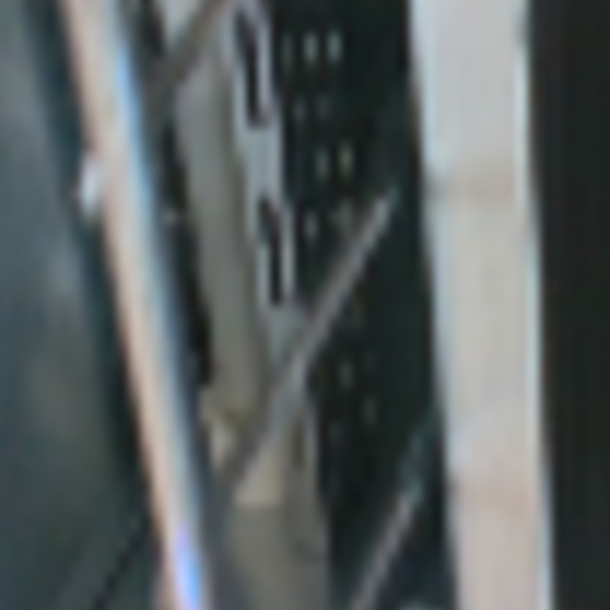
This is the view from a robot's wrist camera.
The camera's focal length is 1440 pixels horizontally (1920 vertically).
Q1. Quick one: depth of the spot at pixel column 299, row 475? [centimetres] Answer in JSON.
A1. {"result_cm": 23.5}

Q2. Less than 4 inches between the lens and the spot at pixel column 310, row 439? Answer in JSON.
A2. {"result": false}

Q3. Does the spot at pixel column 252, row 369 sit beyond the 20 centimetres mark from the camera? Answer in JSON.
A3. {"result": true}

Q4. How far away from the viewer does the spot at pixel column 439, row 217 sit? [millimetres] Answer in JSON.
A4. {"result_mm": 121}

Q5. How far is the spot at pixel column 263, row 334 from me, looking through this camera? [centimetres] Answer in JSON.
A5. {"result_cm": 23.0}

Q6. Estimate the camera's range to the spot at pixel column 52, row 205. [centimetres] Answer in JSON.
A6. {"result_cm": 22.7}

